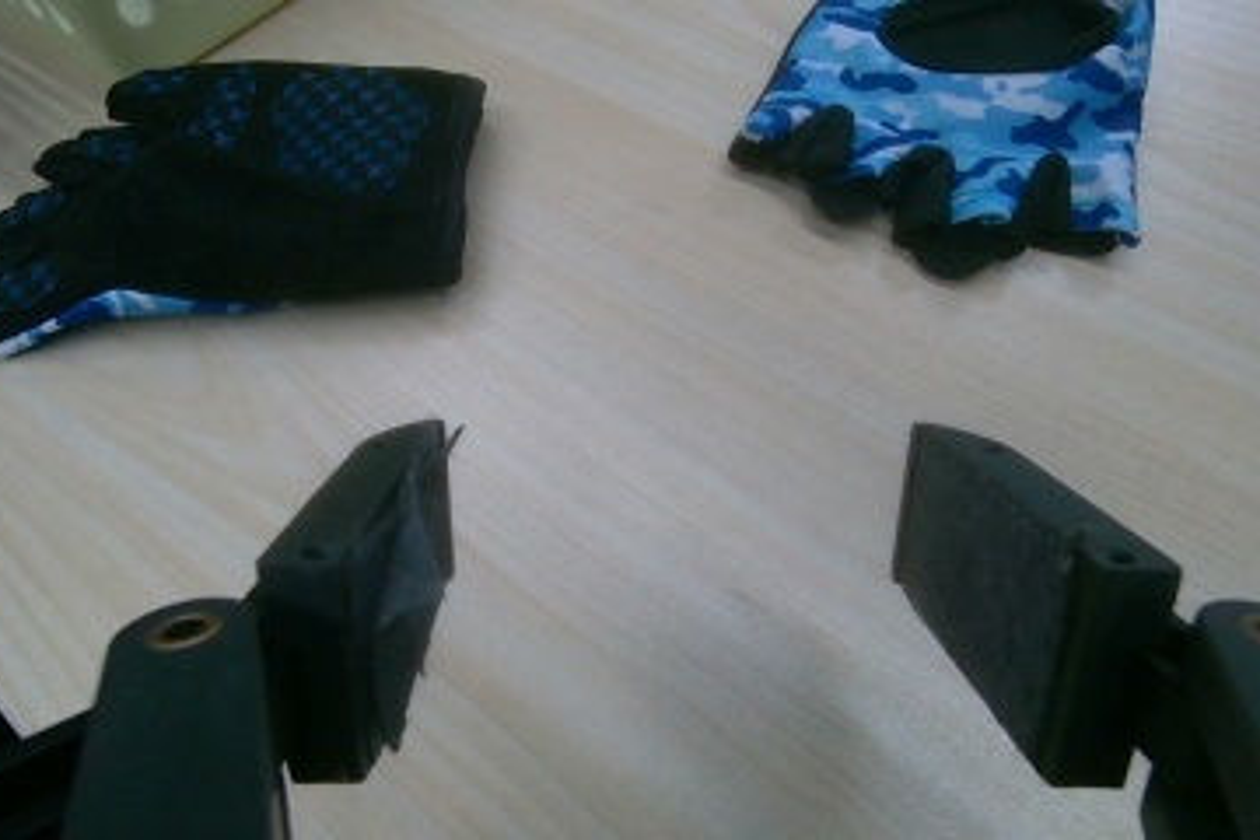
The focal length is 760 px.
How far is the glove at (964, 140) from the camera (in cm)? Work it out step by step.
Physical size ≈ 9.0 cm
Endpoints: (736, 140), (1135, 140)
Apparent size = 1135 − 736 = 399 px
Distance = focal length × physical size / apparent size = 760 × 9.0 / 399 = 17.1 cm
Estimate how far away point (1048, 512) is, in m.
0.074
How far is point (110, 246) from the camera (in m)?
0.173
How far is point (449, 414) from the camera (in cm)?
15.9
